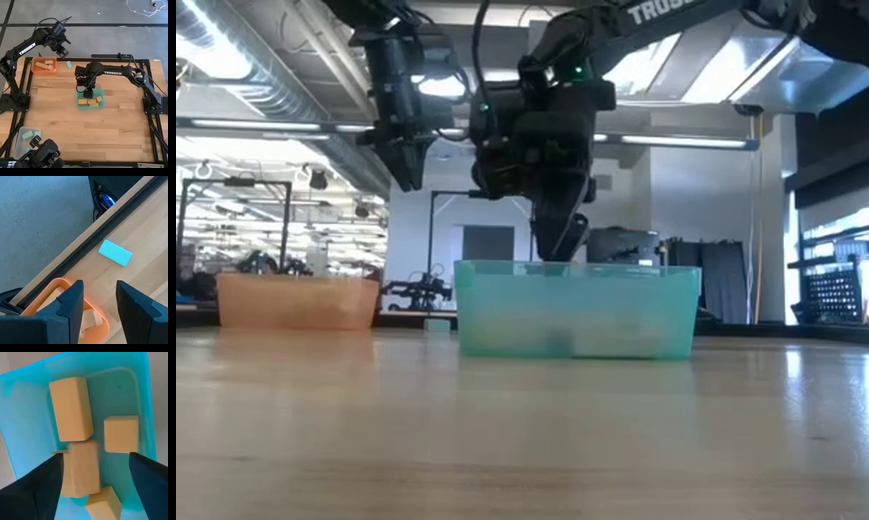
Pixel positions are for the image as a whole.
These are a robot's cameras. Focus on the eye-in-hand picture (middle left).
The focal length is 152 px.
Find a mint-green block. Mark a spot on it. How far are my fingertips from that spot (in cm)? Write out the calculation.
Where the fingertips would meet: pixel (100, 288), depth: about 11.0 cm
Mint-green block: pixel (115, 252), depth: about 29.7 cm
Forward = object depth - fingertip depth = 29.7 - 11.0 = 18.7 cm
Right of the fingertips: about 4.7 cm
Down from the fingertips: about -3.6 cm
Distance = sqrt(forward^2 + right^2 + down^2) = sqrt(18.7^2 + 4.7^2 + (-3.6)^2) = 19.6 cm
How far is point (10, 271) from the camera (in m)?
1.159
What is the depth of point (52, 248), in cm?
112.9
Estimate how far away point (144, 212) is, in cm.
30.5
